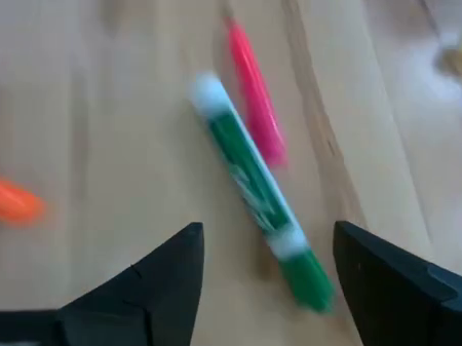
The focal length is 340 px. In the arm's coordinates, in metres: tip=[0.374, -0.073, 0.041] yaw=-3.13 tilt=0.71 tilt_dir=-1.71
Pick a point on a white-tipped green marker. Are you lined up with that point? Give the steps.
White-tipped green marker: pixel (261, 201)
Where the gripper would land if lowered vertically: (251, 258)
Gap right in the picture ≈ 0.002 m
Gap up in the picture ≈ 0.023 m
Picture right, in the arm's axes = (cos(yaw), sin(yaw)) = (cos(-3.13), sin(-3.13)) = (-1.000, -0.012)
Picture up, in the arm's axes = (-sin(yaw), cos(yaw)) = (0.012, -1.000)
Move = gap right × picture right + gap up × picture up = 0.002 × (-1.000, -0.012) + 0.023 × (0.012, -1.000) = (-0.002, -0.023) m
Target = tip + move = (0.374, -0.073) + (-0.002, -0.023) = (0.372, -0.096) m
Length of the move = √((-0.002)² + (-0.023)²) = 0.023 m
Lined up (within 0.02 m)? 0.023 ≥ 0.02, so no
